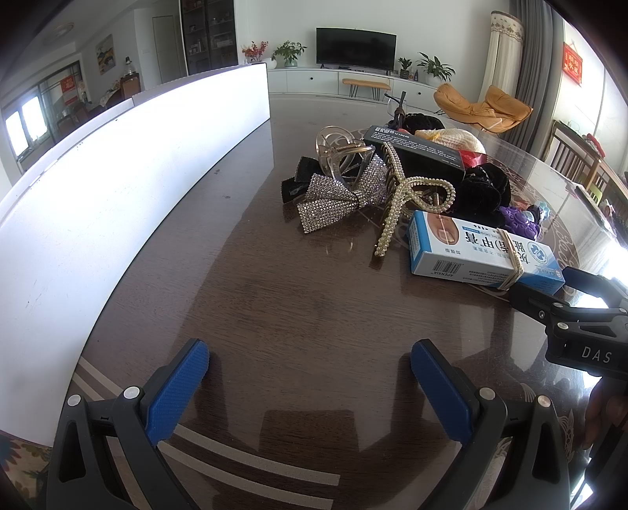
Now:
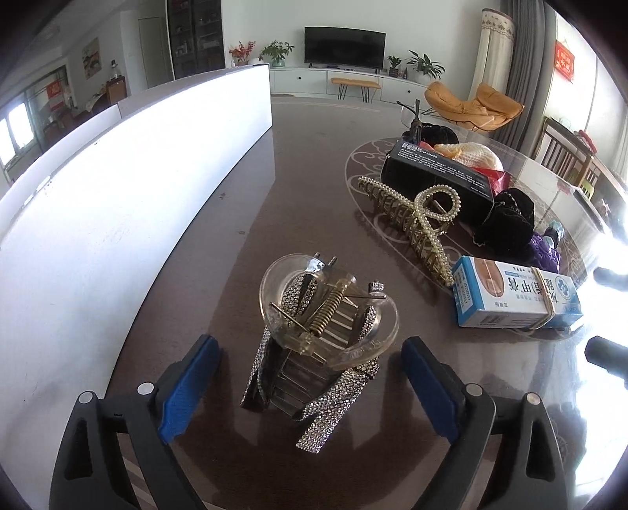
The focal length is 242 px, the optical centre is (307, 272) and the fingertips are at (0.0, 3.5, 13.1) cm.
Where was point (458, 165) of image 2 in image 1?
[434, 144]
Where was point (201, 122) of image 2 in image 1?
[202, 110]
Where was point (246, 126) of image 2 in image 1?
[244, 117]
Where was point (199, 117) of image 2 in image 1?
[200, 107]
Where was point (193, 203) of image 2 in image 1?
[191, 177]
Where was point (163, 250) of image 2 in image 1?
[155, 218]
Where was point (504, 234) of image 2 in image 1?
[471, 200]
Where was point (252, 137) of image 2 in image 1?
[249, 126]
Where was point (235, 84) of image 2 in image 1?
[235, 80]
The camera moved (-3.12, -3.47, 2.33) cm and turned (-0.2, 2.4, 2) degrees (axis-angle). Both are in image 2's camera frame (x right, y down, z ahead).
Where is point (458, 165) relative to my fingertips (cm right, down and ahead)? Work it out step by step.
In image 1: (434, 144)
Lens distortion: too large to triangulate
Depth by eye: about 18.5 cm
Right of the camera: about 14.6 cm
Down from the camera: about -10.4 cm
From the fingertips = (right, down, depth) - fingertips = (14.6, -10.4, 18.5) - (0.0, 3.5, 13.1) = (14.6, -13.9, 5.4) cm
Would the fingertips close on that exact spot? no
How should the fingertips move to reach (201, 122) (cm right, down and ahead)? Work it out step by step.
In image 1: (202, 110)
Lens distortion: too large to triangulate
Depth by eye: about 15.2 cm
Right of the camera: about -8.5 cm
Down from the camera: about -12.0 cm
From the fingertips = (right, down, depth) - fingertips = (-8.5, -12.0, 15.2) - (0.0, 3.5, 13.1) = (-8.5, -15.5, 2.1) cm
Would the fingertips close on that exact spot? no
